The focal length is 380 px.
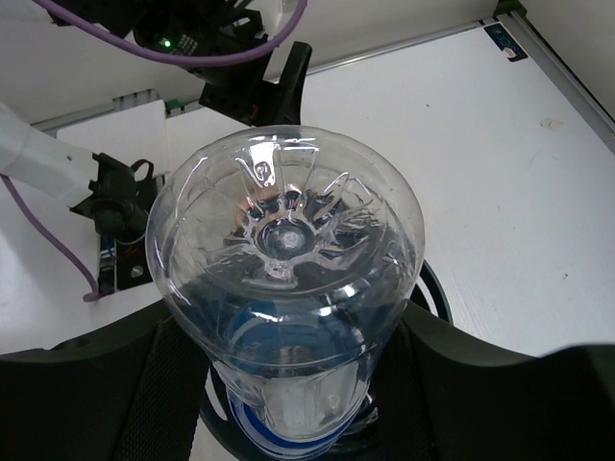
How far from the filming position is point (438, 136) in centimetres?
62.4

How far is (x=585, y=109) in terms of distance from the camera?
1.996 ft

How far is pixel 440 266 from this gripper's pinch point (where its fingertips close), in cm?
42.3

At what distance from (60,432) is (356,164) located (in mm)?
92

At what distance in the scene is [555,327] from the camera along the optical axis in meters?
0.47

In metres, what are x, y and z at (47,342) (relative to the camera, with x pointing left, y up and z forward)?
(0.387, -0.158, 0.554)

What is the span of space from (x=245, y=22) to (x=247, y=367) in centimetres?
36.1

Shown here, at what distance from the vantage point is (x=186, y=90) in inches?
31.11

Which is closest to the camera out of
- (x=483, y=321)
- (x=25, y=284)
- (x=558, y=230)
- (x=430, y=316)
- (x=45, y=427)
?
(x=45, y=427)

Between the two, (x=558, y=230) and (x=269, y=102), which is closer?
(x=269, y=102)

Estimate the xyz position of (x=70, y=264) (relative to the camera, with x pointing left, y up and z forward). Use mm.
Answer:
(388, -46, 609)

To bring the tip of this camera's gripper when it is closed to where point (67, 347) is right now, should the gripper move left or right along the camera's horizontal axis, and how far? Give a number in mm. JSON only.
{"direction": "left", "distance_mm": 43}

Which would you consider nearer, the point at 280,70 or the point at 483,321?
the point at 483,321

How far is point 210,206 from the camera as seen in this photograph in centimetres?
10.3

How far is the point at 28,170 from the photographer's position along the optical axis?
16.90 inches

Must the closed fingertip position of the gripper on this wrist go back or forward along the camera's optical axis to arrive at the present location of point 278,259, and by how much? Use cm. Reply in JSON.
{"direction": "back", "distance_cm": 5.5}

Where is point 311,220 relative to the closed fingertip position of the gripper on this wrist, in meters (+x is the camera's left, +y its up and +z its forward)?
(-0.007, 0.021, -0.047)

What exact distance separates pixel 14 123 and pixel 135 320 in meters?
0.45

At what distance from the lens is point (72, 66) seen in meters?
0.69

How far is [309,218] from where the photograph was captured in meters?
0.10

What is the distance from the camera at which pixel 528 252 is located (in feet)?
1.70

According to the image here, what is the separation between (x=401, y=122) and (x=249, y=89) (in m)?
0.34

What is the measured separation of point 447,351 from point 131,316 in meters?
0.08

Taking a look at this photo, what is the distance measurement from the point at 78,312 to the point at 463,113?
700 millimetres

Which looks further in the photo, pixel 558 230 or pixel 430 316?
pixel 558 230

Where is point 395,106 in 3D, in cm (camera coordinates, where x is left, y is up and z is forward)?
(-15.6, 23.2, 66.8)

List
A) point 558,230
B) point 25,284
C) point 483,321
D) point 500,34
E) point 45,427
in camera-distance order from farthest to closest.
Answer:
1. point 500,34
2. point 25,284
3. point 558,230
4. point 483,321
5. point 45,427
